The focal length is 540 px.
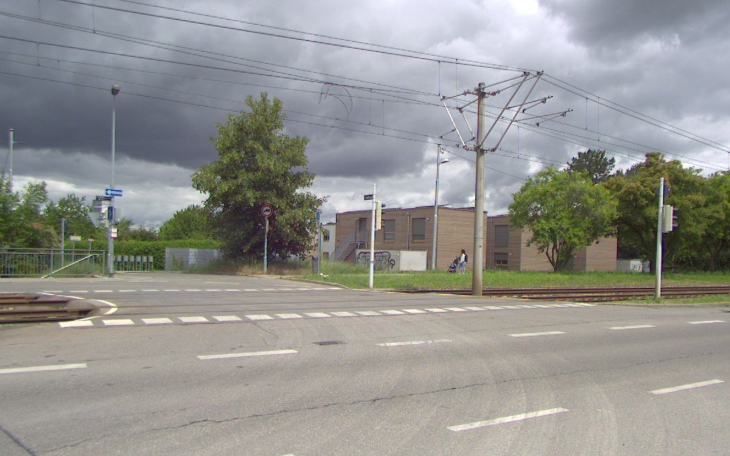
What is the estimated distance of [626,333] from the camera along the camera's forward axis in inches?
422

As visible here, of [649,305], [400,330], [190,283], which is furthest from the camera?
[190,283]

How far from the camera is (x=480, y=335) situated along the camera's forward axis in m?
9.92

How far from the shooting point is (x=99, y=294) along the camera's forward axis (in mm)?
13268

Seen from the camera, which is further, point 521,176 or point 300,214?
point 521,176

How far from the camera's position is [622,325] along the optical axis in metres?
11.8

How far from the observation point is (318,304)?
1269 centimetres

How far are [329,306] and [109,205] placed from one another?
51.1 feet

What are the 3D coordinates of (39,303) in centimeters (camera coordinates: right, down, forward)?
(-734, 163, 1167)

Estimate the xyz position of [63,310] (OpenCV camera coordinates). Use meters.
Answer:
(-6.57, 1.72, 11.33)

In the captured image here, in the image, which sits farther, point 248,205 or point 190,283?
point 248,205

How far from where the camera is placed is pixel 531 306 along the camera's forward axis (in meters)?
14.5

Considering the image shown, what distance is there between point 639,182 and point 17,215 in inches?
1447

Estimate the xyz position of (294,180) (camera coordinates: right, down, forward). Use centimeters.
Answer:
(-426, -275, 3237)

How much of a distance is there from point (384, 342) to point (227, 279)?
13101 millimetres

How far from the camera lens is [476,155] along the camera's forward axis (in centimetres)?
2005

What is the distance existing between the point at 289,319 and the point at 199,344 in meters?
2.69

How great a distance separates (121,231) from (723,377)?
56.6 meters

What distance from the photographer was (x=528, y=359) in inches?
311

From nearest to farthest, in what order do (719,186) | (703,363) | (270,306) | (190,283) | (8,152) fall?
1. (703,363)
2. (270,306)
3. (190,283)
4. (8,152)
5. (719,186)

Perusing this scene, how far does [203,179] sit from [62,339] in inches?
847

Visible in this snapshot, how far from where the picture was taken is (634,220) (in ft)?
134
